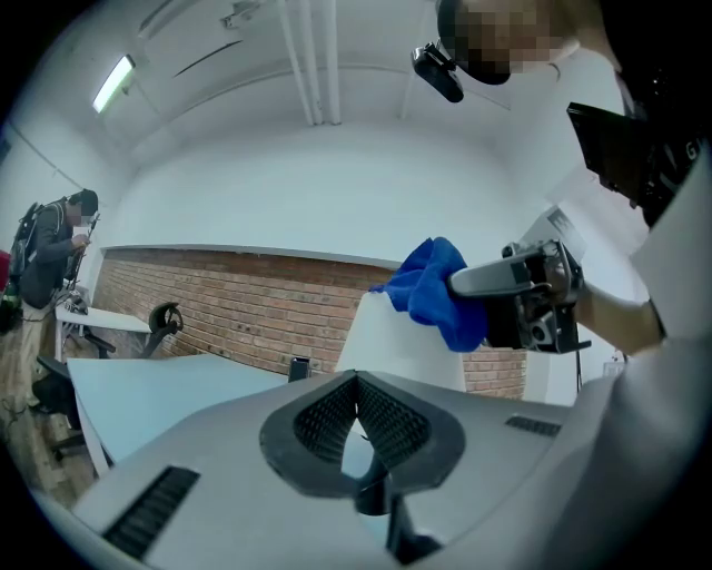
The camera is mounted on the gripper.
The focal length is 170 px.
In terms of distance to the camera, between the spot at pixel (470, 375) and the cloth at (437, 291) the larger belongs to the spot at pixel (470, 375).
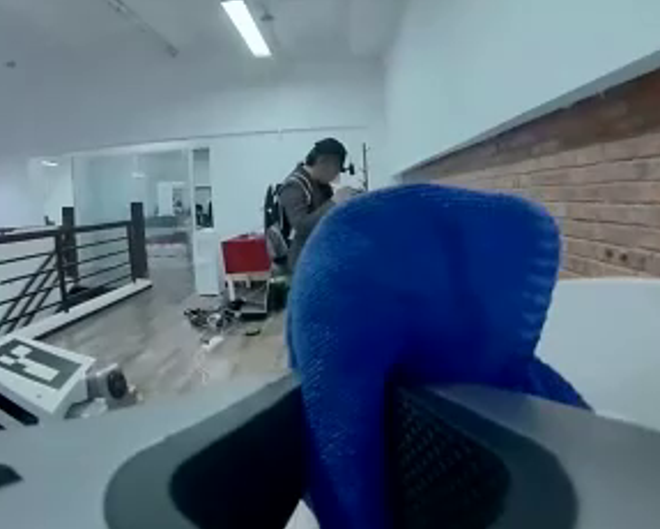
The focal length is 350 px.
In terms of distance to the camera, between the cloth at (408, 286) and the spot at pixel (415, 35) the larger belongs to the spot at pixel (415, 35).
